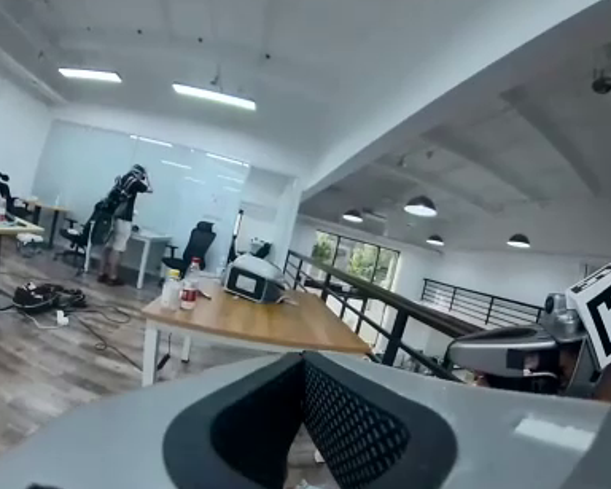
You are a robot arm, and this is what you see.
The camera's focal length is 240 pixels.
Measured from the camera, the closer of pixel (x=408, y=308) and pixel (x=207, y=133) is pixel (x=408, y=308).
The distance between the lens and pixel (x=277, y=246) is 5.07 m.
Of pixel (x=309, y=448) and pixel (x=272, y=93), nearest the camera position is pixel (x=309, y=448).
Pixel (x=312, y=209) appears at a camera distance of 7.31 m.
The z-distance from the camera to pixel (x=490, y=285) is 5.86 m.
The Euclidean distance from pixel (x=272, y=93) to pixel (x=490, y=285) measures 7.38 m.
